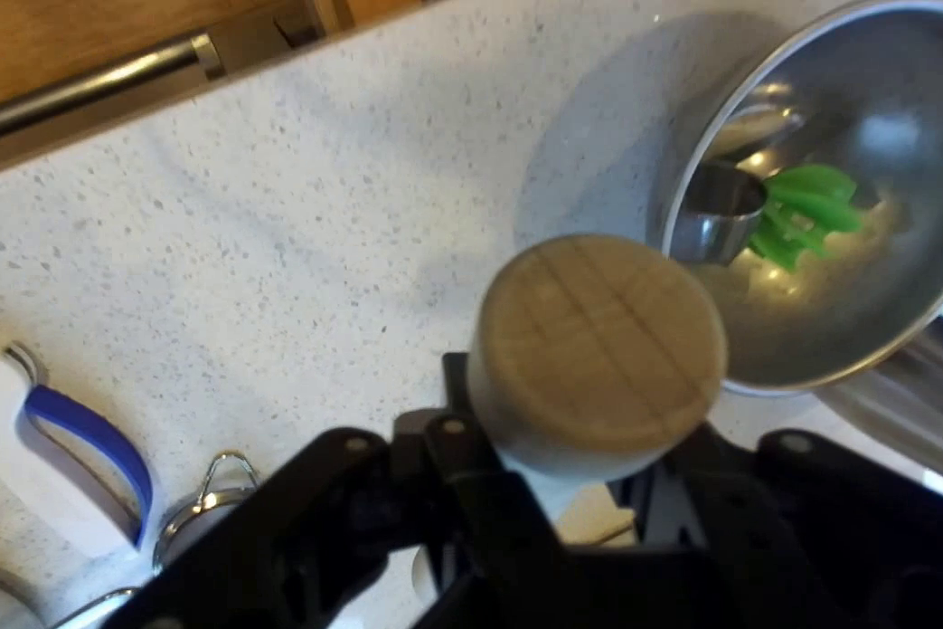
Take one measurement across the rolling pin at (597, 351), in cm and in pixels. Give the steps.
Real span ≈ 4.6 cm
Edge pixels: (481, 423), (703, 286)
Span in the image = √((703 − 481)² + (423 − 286)²) = 261 px
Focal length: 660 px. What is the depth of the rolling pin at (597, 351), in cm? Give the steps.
Depth = focal length × real span / span in the image = 660 × 4.6 / 261 = 11.6 cm
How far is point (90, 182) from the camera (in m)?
0.306
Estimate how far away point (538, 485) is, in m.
0.130
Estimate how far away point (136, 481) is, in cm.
36.3
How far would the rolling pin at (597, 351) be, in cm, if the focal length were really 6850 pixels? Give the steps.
Depth = focal length × real span / span in the image = 6850 × 4.6 / 261 = 120.7 cm
